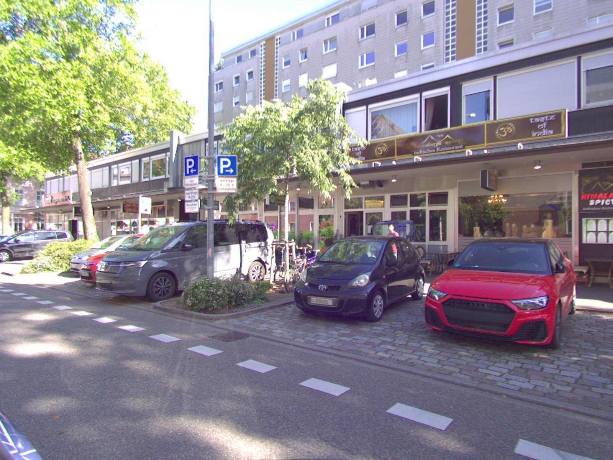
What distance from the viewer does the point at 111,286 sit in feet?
27.7

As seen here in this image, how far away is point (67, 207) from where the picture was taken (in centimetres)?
2917

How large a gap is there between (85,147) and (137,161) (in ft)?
31.3

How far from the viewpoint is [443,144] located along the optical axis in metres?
11.6

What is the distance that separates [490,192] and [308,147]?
22.4 feet

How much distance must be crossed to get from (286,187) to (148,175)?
2040cm

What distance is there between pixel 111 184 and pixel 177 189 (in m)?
8.99

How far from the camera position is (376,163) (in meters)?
13.4

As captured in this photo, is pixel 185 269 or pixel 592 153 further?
pixel 592 153

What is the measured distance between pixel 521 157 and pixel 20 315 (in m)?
12.5

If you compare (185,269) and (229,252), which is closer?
(185,269)

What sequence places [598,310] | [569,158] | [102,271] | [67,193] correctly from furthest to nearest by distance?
[67,193]
[569,158]
[102,271]
[598,310]

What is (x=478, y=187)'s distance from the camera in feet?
42.5

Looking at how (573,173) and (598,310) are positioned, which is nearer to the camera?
(598,310)

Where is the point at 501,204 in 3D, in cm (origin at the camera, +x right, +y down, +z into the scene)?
(826, -104, 1634)

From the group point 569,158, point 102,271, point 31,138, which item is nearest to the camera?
point 102,271

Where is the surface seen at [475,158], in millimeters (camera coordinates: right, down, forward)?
(4838, -1980, 11038)

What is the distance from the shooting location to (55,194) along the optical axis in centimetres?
3634

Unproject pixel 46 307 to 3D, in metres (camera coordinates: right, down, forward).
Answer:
(-5.66, 1.64, 8.23)

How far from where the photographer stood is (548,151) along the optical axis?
9943mm

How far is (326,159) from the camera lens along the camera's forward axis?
996 cm

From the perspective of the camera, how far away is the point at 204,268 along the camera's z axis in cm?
976

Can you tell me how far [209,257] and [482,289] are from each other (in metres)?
6.76
